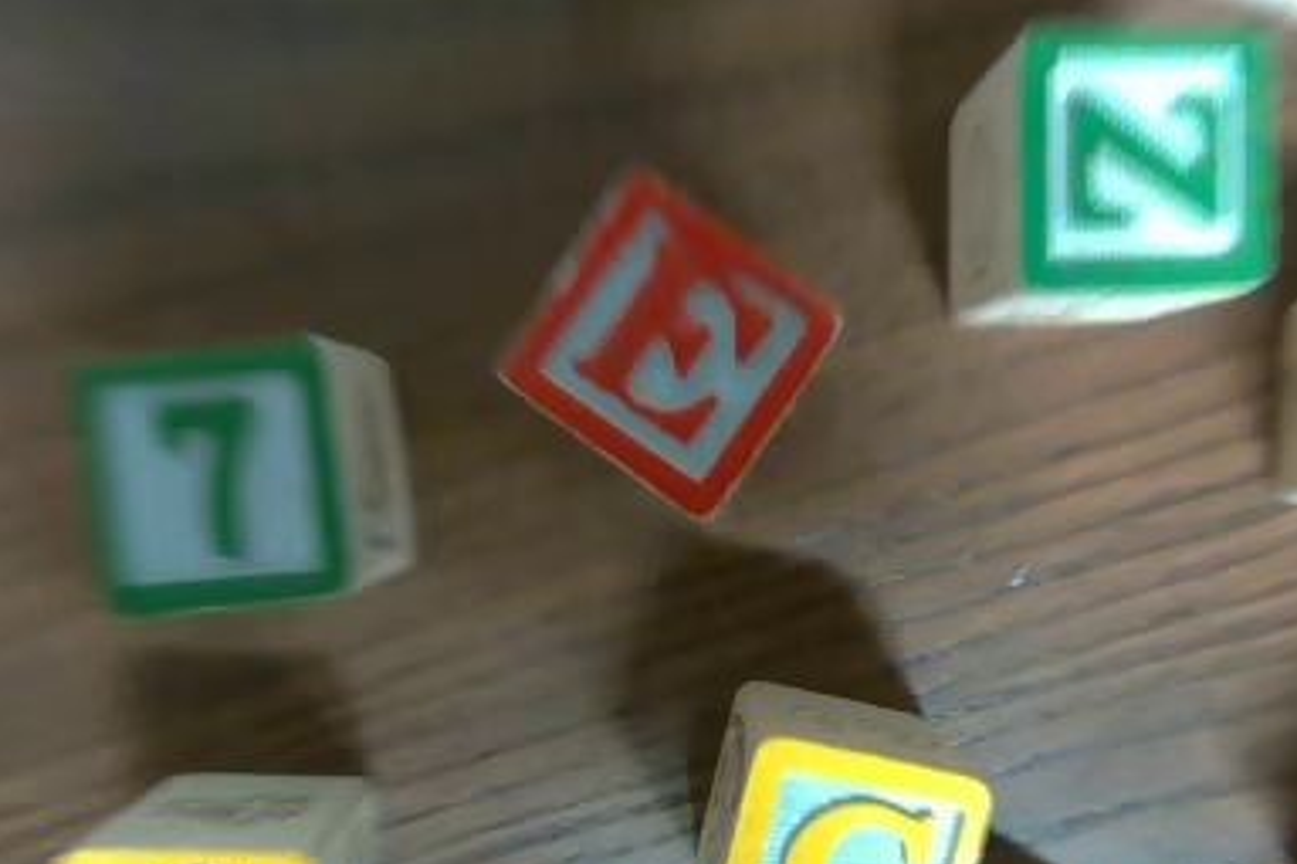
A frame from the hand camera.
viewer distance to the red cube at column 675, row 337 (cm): 12.5
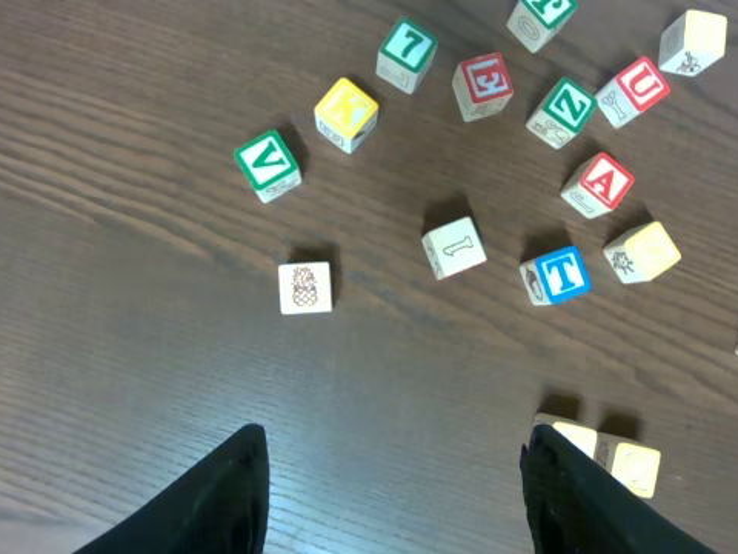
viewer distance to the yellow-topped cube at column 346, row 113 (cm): 31.3
